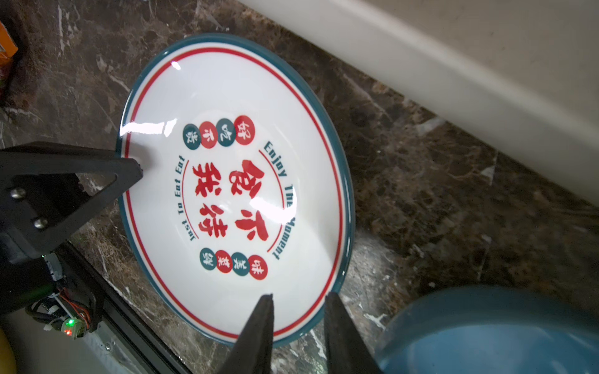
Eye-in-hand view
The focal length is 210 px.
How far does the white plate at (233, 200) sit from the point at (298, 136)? Roughly 70 millimeters in a straight line.
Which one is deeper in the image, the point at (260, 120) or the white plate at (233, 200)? The farther one is the white plate at (233, 200).
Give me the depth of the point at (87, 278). The point at (87, 278) sits about 265 millimeters away.
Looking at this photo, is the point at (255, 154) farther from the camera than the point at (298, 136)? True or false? true
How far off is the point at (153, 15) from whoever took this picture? About 166 millimeters from the camera.
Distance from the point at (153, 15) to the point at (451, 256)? It comes to 262 millimeters.
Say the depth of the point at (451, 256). Close to 114 millimeters.
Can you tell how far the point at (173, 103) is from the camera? Close to 154 millimeters.
